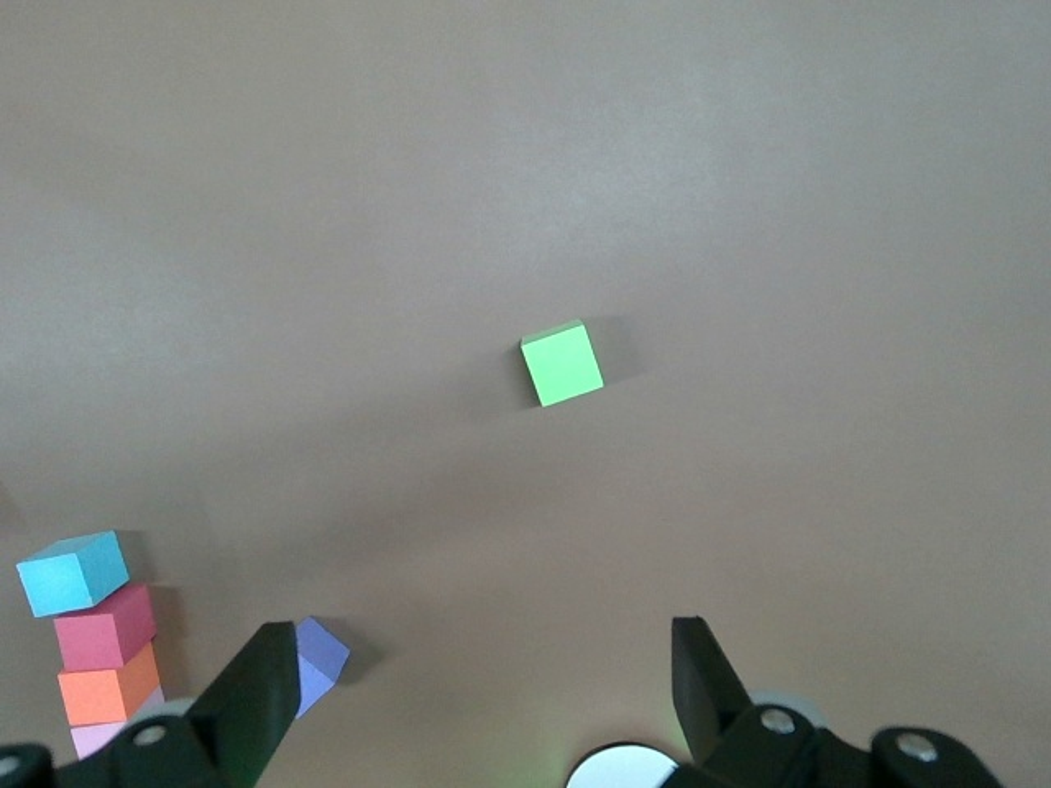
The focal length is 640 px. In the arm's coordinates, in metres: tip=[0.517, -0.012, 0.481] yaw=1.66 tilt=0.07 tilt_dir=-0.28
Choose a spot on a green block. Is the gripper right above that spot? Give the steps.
Green block: at (560, 357)
Spot straight below the gripper: (527, 366)
Gap right in the picture ≈ 0.033 m
Gap up in the picture ≈ 0.017 m
Picture right, in the arm's axes = (cos(yaw), sin(yaw)) = (cos(1.66), sin(1.66)) = (-0.089, 0.996)
Picture up, in the arm's axes = (-sin(yaw), cos(yaw)) = (-0.996, -0.089)
Move = gap right × picture right + gap up × picture up = 0.033 × (-0.089, 0.996) + 0.017 × (-0.996, -0.089) = (-0.020, 0.031) m
Target = tip + move = (0.517, -0.012) + (-0.020, 0.031) = (0.497, 0.019) m
Length of the move = √((-0.020)² + 0.031²) = 0.037 m
Lined up (within 0.02 m)? 0.037 ≥ 0.02, so no
